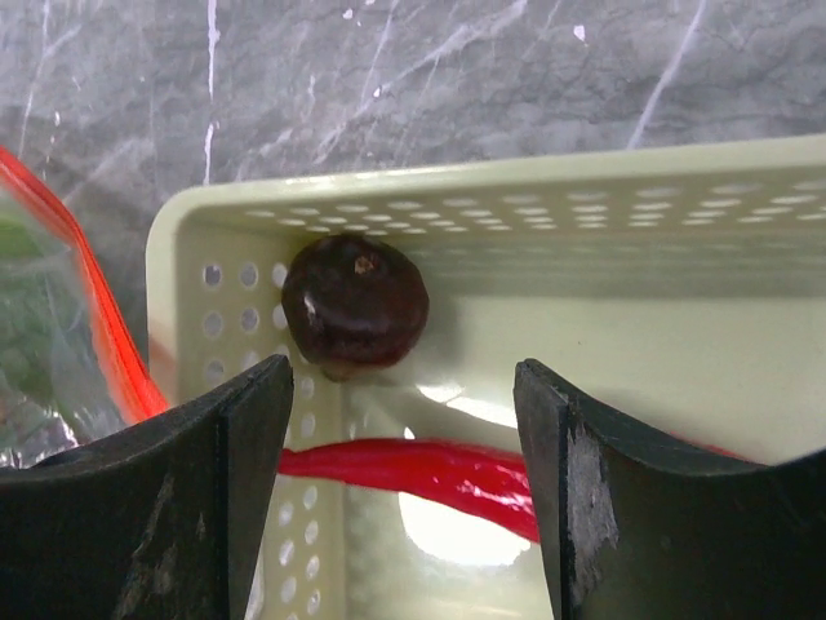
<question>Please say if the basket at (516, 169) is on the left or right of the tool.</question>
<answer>right</answer>
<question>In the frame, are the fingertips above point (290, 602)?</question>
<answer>yes</answer>
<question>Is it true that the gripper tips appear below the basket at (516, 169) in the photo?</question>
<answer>yes</answer>
